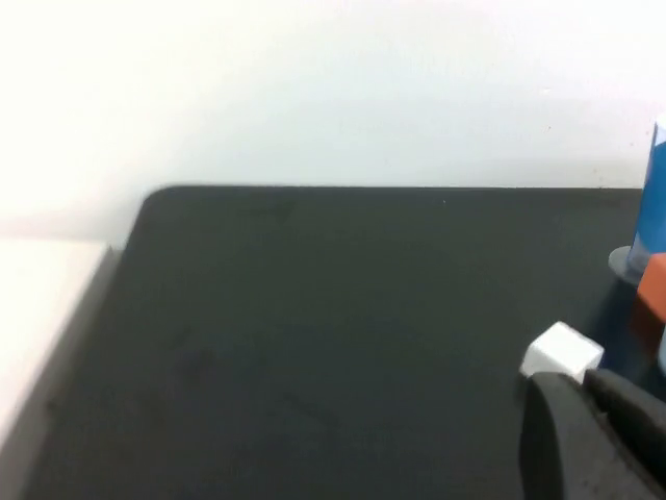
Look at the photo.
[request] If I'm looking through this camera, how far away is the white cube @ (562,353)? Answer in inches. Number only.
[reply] 16.5
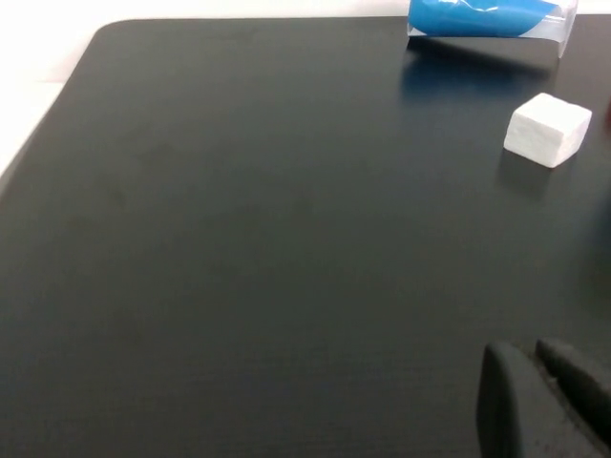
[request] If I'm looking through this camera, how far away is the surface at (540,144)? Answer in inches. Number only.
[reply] 14.4
